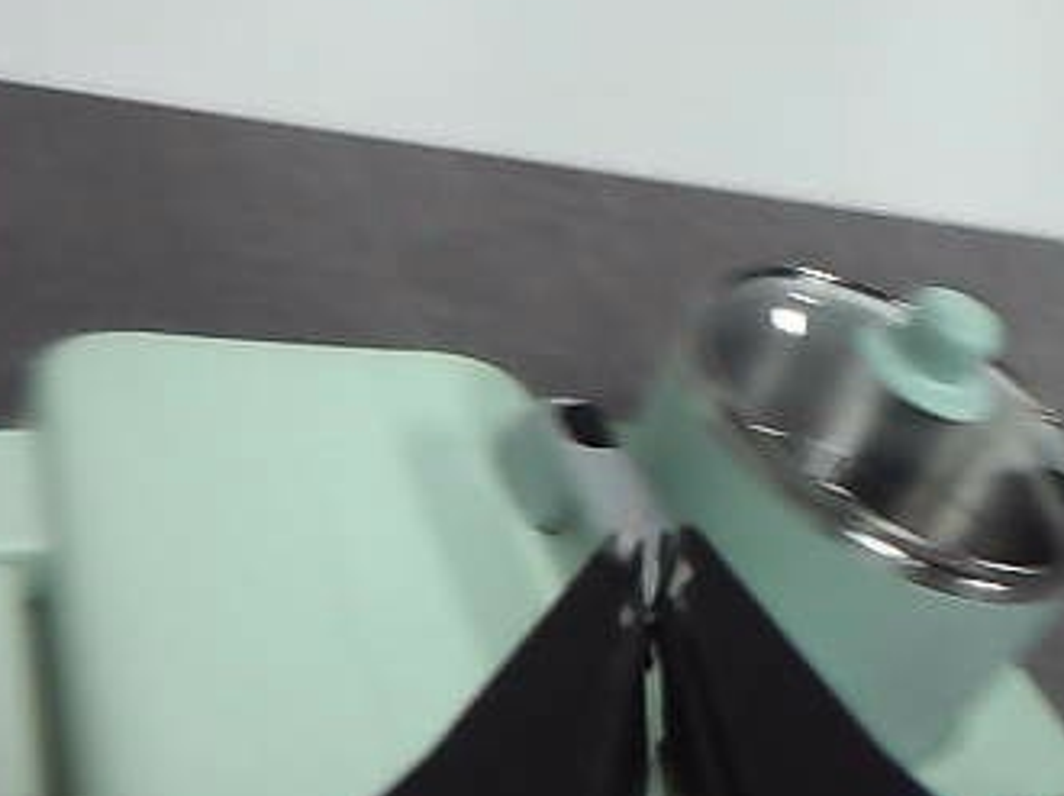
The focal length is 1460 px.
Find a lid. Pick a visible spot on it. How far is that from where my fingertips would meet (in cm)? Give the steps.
Where the fingertips would meet: pixel (664, 578), depth: about 12.3 cm
Lid: pixel (868, 401), depth: about 47.6 cm
Forward = object depth - fingertip depth = 47.6 - 12.3 = 35.3 cm
Right of the fingertips: about 6.9 cm
Down from the fingertips: about 2.7 cm
Distance = sqrt(forward^2 + right^2 + down^2) = sqrt(35.3^2 + 6.9^2 + 2.7^2) = 36.1 cm
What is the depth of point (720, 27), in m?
0.890
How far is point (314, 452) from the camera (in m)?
0.437
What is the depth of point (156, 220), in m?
0.668
